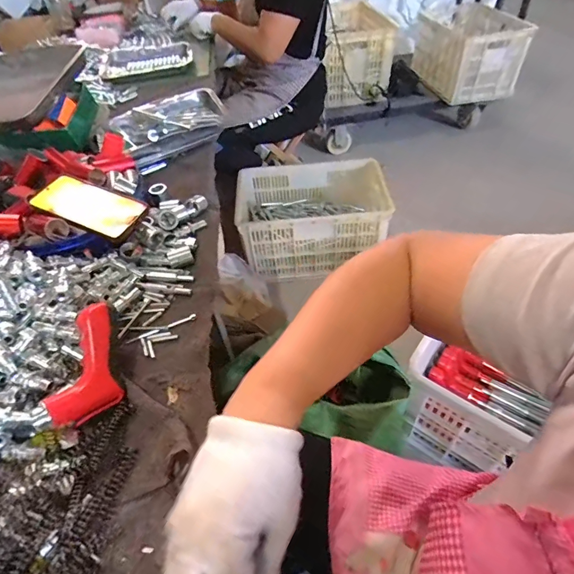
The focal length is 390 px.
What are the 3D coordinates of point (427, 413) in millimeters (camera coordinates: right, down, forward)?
(295, 265, 813)

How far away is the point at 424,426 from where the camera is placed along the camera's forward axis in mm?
861

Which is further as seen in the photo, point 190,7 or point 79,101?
point 190,7

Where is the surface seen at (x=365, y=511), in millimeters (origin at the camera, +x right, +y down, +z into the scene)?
(89, 257, 445)

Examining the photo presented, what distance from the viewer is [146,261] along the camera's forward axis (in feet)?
1.854

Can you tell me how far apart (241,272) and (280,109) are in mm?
604

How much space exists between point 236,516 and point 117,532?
0.211m

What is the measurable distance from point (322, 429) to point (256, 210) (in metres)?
0.929

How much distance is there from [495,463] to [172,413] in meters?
0.678

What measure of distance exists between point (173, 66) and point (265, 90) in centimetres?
35.1

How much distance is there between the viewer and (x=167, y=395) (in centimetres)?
42.6

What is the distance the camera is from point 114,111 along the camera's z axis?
1036 mm

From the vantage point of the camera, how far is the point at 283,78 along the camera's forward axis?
133.9 centimetres

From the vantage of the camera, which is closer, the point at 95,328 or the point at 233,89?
the point at 95,328

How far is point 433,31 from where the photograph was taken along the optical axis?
6.436ft

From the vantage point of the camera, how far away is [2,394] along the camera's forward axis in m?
0.400

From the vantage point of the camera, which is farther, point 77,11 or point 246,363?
point 77,11

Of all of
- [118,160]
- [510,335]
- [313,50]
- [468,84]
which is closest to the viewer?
[510,335]

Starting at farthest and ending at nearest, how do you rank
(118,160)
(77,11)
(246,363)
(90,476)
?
(77,11), (246,363), (118,160), (90,476)

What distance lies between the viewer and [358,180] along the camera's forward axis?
1392mm

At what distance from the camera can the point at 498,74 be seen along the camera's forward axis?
1.722m

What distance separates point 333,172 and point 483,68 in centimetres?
93.0

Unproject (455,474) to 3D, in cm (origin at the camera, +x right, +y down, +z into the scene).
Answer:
(21.4, 23.9, 49.4)
